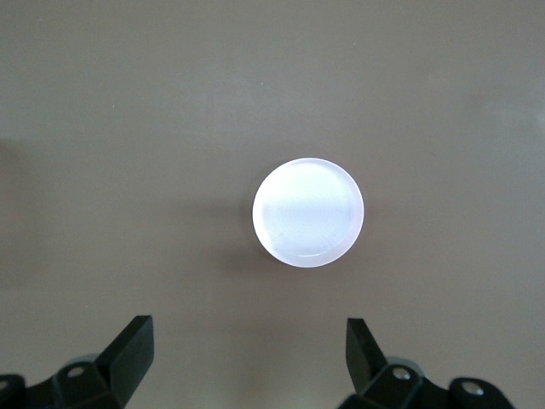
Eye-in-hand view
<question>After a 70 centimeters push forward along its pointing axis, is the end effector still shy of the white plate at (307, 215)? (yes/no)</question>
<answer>No.</answer>
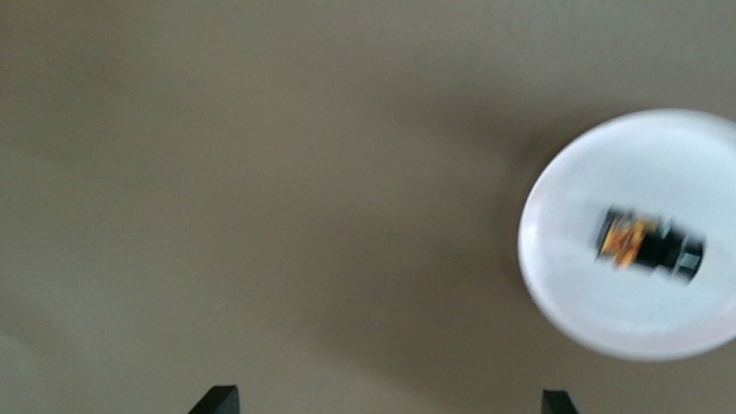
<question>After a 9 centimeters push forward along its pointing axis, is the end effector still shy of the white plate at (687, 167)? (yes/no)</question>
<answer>Yes.</answer>
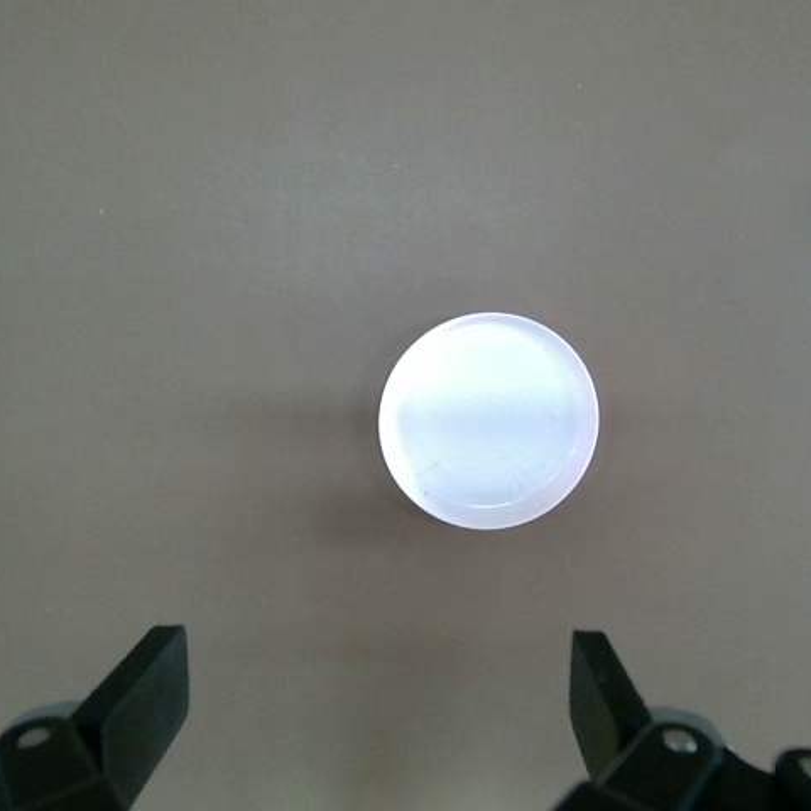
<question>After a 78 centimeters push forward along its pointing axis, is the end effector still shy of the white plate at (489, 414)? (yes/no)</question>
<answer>No.</answer>
